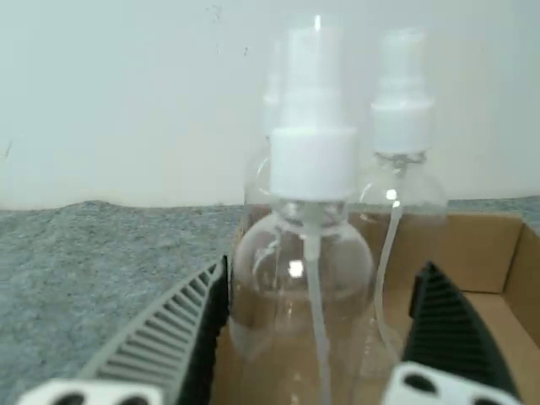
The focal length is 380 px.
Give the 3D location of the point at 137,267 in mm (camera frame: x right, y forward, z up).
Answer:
(-90, 262, -45)

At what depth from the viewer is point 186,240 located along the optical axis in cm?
29.4

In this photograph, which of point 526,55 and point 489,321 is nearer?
point 489,321

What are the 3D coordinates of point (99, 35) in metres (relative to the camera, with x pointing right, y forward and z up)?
(-0.126, 0.287, 0.125)

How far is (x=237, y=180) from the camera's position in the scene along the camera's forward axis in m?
0.351

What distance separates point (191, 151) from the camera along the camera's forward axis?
334mm

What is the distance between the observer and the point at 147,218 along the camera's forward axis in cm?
32.0

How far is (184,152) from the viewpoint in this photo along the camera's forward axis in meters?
0.334

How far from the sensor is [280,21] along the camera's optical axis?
296 millimetres

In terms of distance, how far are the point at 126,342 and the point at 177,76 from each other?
10.12 inches

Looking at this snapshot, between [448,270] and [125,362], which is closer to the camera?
[125,362]

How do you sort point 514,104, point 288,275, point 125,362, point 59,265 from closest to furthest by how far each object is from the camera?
1. point 125,362
2. point 288,275
3. point 59,265
4. point 514,104

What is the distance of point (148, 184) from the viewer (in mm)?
343

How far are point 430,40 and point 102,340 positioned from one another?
0.322 metres

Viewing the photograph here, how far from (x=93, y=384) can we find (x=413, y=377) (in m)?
0.063

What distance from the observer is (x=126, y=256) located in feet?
0.892

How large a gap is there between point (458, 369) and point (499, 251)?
0.590 ft

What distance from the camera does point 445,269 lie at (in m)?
0.234

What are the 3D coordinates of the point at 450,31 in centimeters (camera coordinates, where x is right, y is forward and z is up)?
(14.8, 31.2, 13.9)

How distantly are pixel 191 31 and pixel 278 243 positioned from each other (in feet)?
0.787

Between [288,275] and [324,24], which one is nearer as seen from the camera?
[288,275]

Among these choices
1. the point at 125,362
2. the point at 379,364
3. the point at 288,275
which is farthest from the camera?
the point at 379,364

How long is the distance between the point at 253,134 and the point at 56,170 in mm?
172
